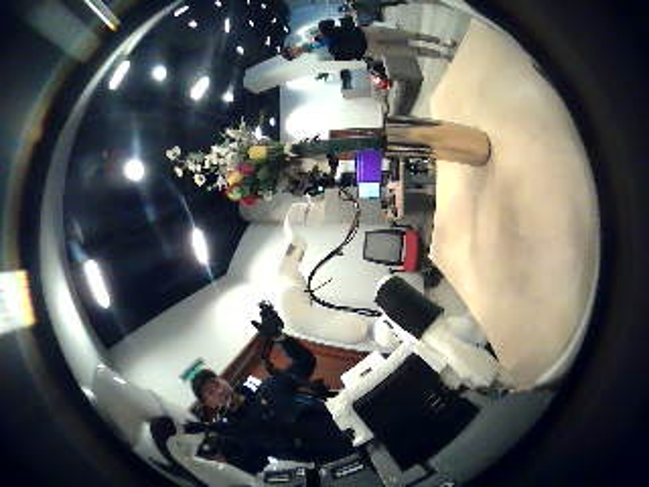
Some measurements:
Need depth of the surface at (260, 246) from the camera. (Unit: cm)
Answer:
Approximately 283.4 cm
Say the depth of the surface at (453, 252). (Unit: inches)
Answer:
Approximately 17.2 in
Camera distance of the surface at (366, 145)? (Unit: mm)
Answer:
Approximately 329 mm
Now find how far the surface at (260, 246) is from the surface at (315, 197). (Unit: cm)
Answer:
Approximately 251.2 cm
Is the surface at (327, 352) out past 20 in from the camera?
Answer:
Yes
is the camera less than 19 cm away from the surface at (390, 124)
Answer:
No
